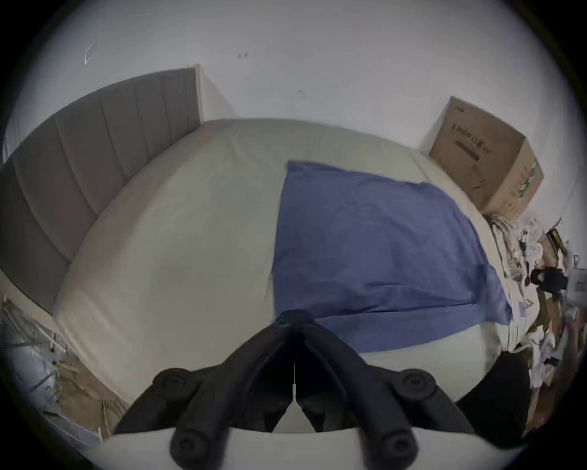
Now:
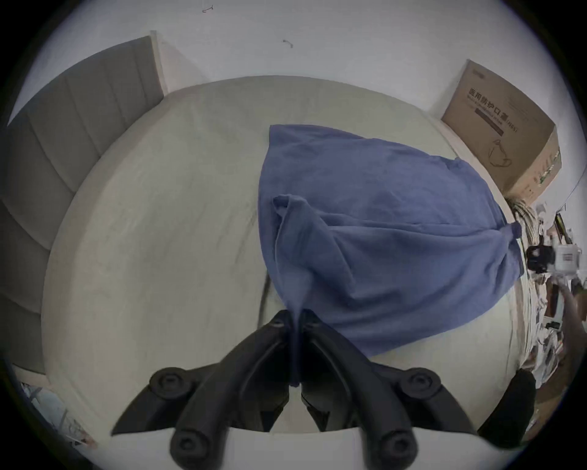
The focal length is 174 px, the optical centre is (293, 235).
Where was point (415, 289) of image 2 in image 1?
[371, 249]
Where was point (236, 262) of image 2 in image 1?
[273, 224]
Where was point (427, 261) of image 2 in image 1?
[380, 237]
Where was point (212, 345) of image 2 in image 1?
[256, 260]
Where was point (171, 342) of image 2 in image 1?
[230, 259]
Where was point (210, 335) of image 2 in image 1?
[255, 255]
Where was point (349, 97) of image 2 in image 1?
[348, 141]
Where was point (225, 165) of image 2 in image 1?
[265, 182]
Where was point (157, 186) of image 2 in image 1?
[221, 186]
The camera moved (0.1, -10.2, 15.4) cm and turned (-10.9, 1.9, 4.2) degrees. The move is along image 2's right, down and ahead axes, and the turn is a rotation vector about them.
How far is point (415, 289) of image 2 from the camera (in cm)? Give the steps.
Match in image 1: (371, 249)
Lens distortion: too large to triangulate
Depth by eye: about 15.6 cm
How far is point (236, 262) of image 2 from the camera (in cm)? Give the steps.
Match in image 1: (273, 224)
Lens distortion: small
Corrected for the turn = (273, 224) rotated by (10.9, -1.9, -4.2) degrees = (264, 192)
Disparity in y = 192 - 262 = -70 px
Pixels from centre = 192 - 235 = -43 px
Depth = (focal length * move down - pixels from centre * move ahead) / disparity = (174 * (-10.2) - (-43) * 15.4) / (-70) = (-1774.8 - (-662.2)) / (-70) = -1112.6 / (-70) = 15.9 cm
